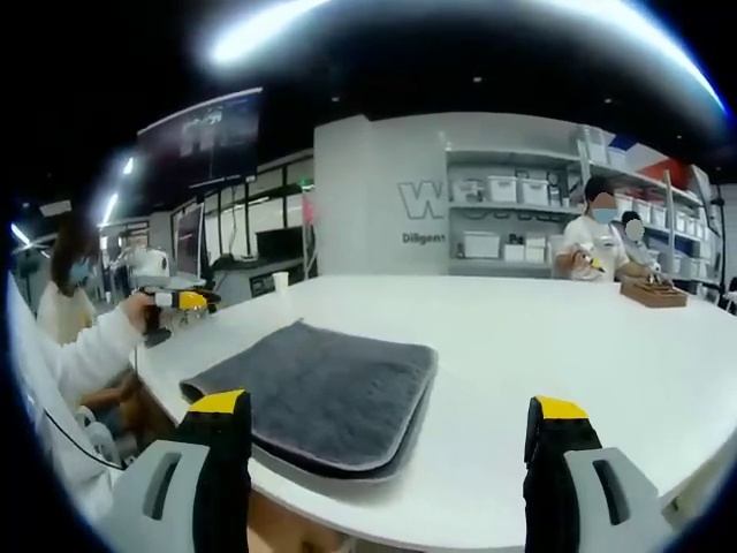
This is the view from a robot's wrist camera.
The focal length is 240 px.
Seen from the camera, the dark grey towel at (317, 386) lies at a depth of 342 mm.
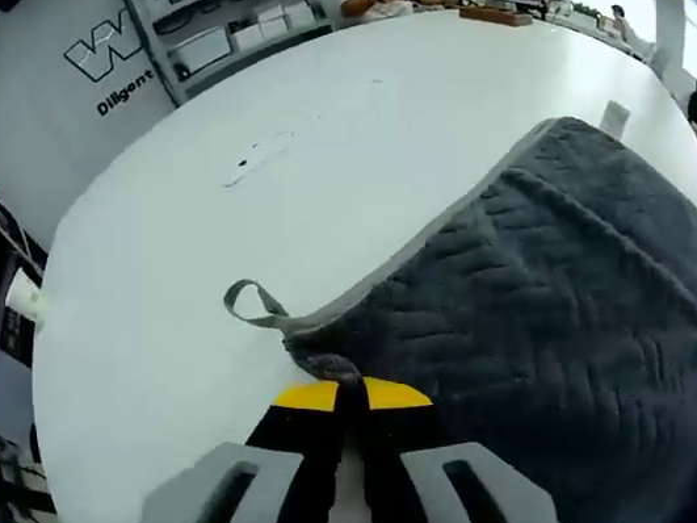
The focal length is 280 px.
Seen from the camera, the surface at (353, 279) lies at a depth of 165 mm.
